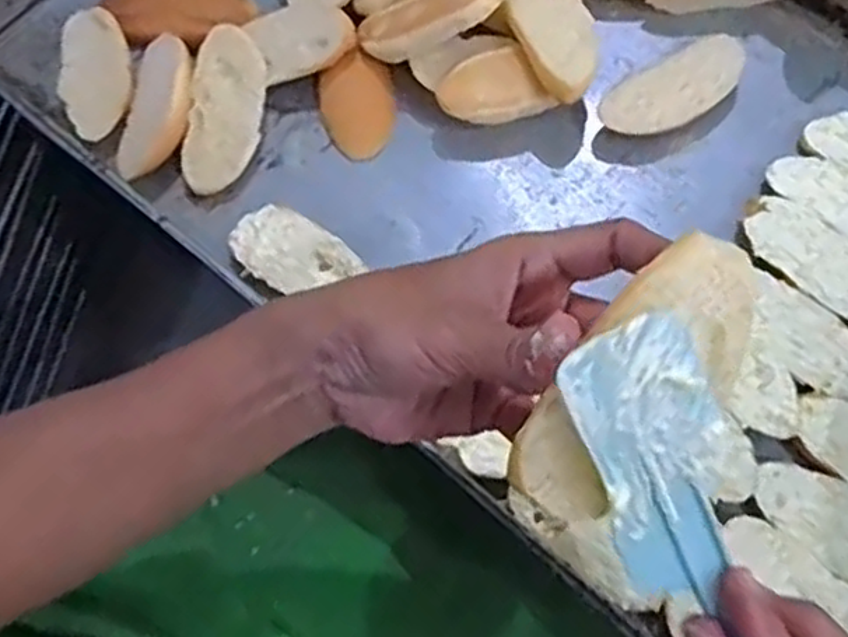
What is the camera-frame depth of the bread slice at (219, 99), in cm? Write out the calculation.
Edge pixels: (234, 25), (208, 196)
True size across the view ≈ 9.9 cm
Apparent size = √((234 − 208)² + (196 − 25)²) = 173 px
Focal length ≈ 870 px
Depth = focal length × true size ÷ apparent size = 870 × 9.9 ÷ 173 = 49.8 cm
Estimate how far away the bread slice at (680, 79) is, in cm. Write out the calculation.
Edge pixels: (603, 128), (744, 48)
True size across the view ≈ 9.5 cm
Apparent size = √((744 − 603)² + (128 − 48)²) = 162 px
Depth = focal length × true size ÷ apparent size = 870 × 9.5 ÷ 162 = 51.0 cm
